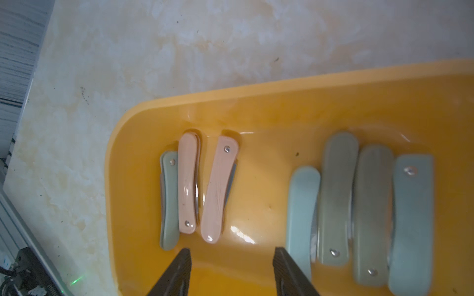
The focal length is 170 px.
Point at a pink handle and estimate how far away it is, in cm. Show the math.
Position in the image: (227, 145)
Edge pixels: (207, 242), (229, 137)
Size in the image = √((229 - 207)² + (242 - 137)²) = 107 px
Real size ≈ 9.8 cm
Distance = focal length × real size / size in the image = 170 × 9.8 / 107 = 15.6 cm
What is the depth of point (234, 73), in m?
0.161
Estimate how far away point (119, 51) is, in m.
0.207
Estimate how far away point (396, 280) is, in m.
0.122
